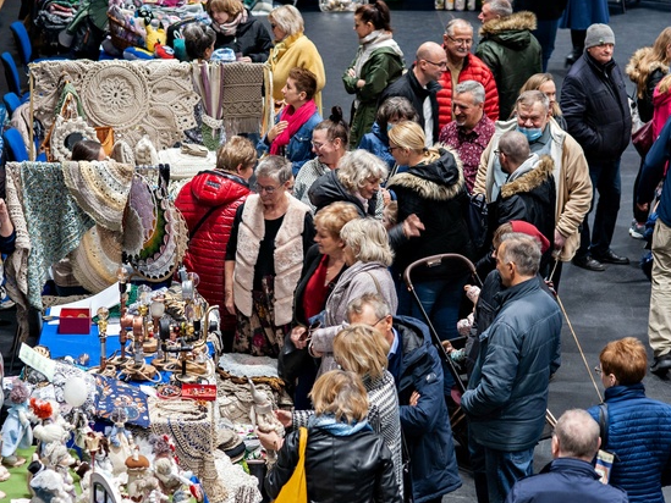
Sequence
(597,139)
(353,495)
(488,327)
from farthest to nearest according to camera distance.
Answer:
(597,139) → (488,327) → (353,495)

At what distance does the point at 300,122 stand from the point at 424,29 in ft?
40.2

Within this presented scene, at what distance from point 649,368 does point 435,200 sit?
8.44 feet

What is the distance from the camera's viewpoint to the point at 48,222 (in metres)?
14.1

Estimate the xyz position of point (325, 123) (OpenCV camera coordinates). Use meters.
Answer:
(-0.05, -0.65, 14.27)

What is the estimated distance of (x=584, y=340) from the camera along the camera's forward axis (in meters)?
15.8

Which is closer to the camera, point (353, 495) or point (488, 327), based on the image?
point (353, 495)

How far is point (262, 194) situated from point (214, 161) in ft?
13.2

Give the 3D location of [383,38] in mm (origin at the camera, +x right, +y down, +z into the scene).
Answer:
(292, -1307, 17115)

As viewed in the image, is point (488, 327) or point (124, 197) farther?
point (124, 197)

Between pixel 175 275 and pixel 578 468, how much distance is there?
418 cm

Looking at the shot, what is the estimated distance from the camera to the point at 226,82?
57.3 feet

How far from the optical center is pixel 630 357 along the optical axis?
1021 cm

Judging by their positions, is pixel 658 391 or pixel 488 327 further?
pixel 658 391

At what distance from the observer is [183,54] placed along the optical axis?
1902 centimetres

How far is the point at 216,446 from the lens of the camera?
11.9 meters

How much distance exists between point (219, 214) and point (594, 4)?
11665mm

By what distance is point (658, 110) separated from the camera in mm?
17236

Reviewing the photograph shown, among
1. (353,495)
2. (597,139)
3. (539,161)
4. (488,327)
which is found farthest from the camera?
(597,139)

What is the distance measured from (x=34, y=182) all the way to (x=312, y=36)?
13327 millimetres

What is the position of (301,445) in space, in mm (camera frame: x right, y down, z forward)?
(-114, 647, 9344)

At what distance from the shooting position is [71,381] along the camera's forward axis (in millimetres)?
10335

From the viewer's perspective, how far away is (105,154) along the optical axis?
51.4 ft
